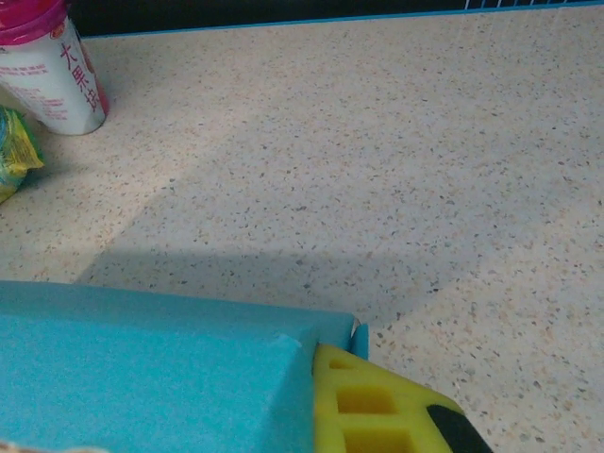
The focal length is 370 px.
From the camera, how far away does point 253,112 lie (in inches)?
13.11

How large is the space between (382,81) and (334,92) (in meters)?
0.05

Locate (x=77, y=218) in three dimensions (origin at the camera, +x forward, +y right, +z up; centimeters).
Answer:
(27.4, -16.9, 0.9)

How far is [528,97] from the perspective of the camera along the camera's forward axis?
31.0 cm

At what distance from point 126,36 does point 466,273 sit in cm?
47.8

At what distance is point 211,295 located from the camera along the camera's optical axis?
22.5 cm

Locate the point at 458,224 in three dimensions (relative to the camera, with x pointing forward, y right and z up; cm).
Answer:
(23.9, 10.1, 0.4)

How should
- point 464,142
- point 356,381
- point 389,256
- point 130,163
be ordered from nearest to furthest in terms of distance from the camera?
point 356,381, point 389,256, point 464,142, point 130,163

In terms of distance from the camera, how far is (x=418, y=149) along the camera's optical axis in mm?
284

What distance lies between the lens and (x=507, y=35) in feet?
1.22

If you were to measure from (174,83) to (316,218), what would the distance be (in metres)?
0.24

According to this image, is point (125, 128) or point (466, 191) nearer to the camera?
point (466, 191)

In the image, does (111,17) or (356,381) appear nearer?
(356,381)

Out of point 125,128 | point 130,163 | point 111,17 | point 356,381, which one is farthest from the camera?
point 111,17

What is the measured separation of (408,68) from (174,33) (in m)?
0.29

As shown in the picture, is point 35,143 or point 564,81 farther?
point 564,81

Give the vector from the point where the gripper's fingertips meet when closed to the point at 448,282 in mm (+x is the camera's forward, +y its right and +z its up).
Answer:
(123, 84, 4)

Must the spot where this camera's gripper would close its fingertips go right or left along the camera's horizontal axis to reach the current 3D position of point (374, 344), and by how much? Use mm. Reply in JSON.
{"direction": "right", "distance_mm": 37}

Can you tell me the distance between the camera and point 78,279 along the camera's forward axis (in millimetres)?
241

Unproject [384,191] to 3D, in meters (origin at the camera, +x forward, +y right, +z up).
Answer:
(0.262, 0.057, 0.028)

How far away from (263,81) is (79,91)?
162mm

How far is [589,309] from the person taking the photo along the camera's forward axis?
0.651 ft

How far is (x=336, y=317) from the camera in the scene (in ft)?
0.66

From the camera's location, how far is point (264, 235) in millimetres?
249

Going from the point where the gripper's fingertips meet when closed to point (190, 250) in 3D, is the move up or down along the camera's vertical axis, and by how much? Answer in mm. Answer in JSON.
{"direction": "up", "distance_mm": 21}

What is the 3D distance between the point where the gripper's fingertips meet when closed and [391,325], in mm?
121

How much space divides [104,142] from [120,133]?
1.6cm
